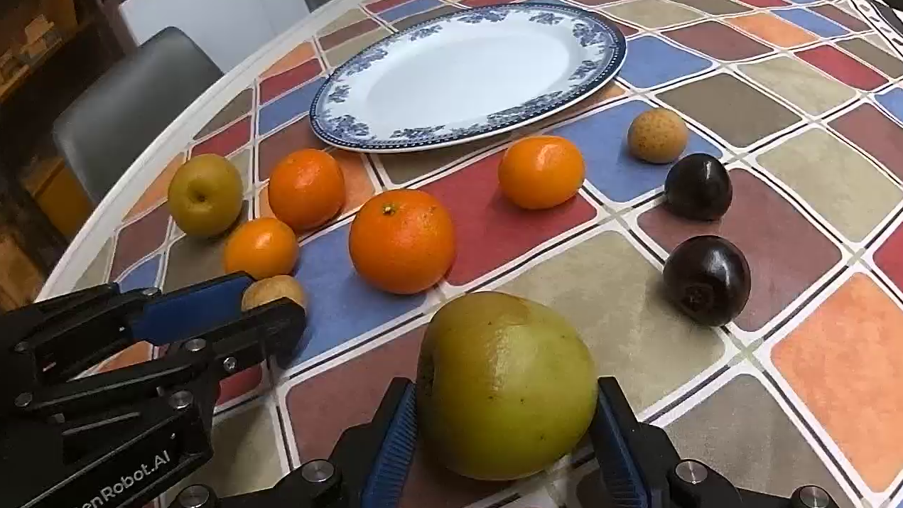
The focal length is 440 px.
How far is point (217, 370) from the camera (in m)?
0.11
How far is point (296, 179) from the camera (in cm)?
18.4
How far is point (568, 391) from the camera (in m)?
0.09
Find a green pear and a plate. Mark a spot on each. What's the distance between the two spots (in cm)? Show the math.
Green pear: at (506, 376), depth ~ 8.9 cm
Plate: at (487, 71), depth ~ 27.1 cm
Offset in the image plane ~ 15.5 cm
Depth offset = 27.1 - 8.9 = 18.2 cm
Straight-line distance = sqrt(offset in the image plane**2 + depth offset**2) = sqrt(15.5**2 + 18.2**2) = 23.9 cm
